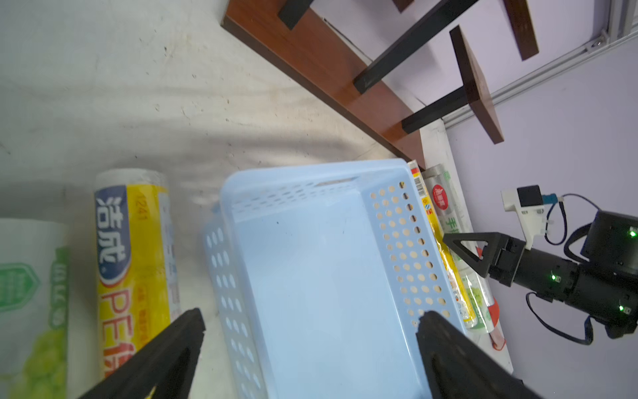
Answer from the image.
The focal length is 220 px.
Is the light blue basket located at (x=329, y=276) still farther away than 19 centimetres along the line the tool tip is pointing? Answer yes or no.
no
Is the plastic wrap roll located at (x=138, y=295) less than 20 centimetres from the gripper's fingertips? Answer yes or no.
yes
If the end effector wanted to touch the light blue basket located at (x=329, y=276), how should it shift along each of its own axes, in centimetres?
1.7 right, 11.0 down and 13.4 forward
